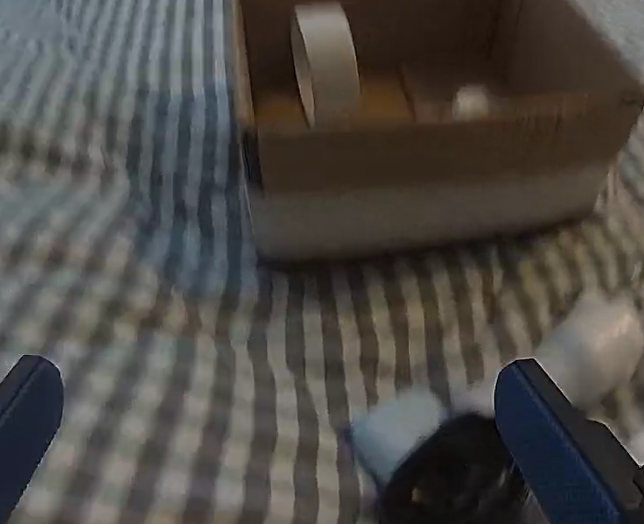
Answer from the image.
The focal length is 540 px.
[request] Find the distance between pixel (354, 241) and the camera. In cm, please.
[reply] 28.6 centimetres
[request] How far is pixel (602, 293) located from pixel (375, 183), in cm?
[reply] 14.8 centimetres
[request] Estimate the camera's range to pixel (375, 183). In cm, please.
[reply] 25.3 centimetres
